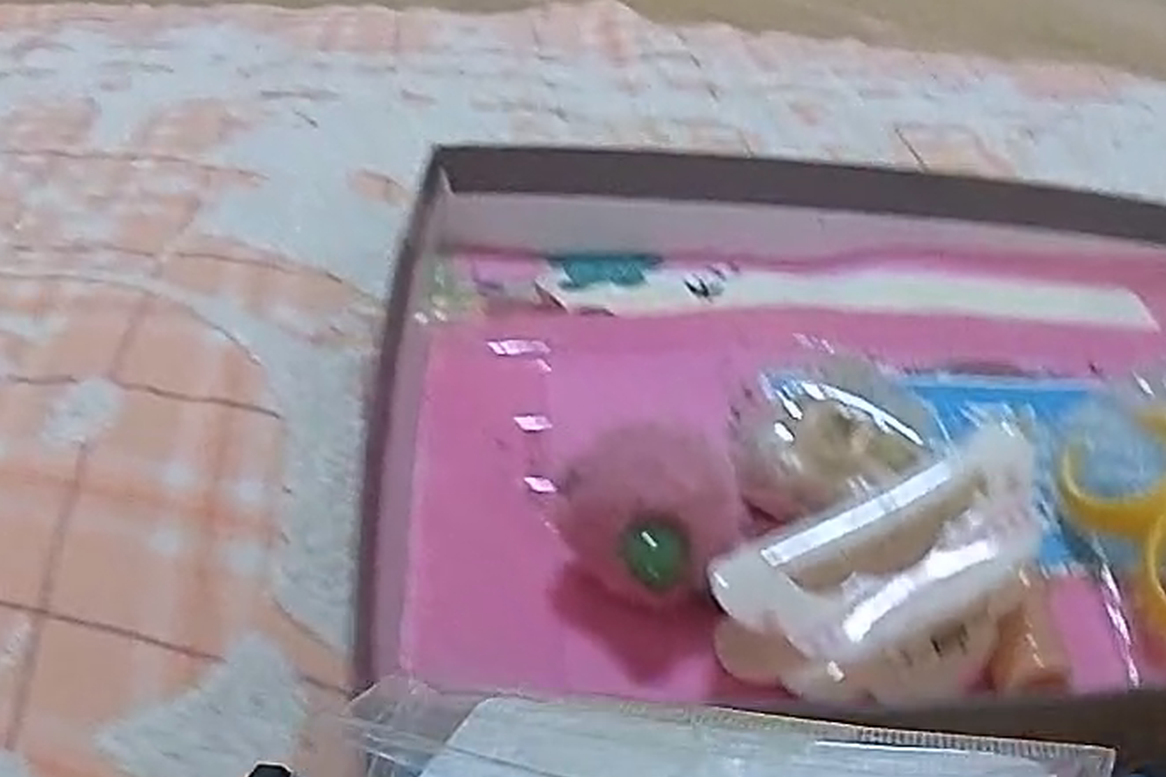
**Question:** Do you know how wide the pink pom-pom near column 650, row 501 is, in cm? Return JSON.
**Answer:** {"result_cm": 3.7}

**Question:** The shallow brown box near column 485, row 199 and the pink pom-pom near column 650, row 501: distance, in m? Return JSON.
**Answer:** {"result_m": 0.165}

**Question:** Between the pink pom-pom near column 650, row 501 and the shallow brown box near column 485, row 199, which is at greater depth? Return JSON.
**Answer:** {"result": "shallow brown box"}

